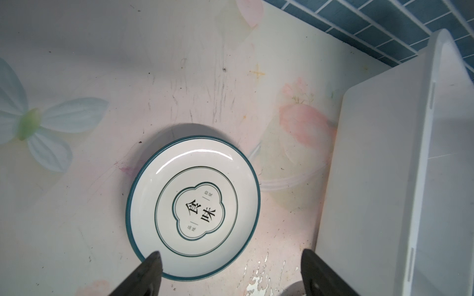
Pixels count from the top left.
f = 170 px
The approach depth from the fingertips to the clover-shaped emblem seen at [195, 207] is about 0.123 m.
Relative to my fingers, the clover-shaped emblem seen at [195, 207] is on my left.
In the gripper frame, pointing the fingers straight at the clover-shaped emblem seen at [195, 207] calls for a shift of 0.047 m to the left and 0.072 m down.
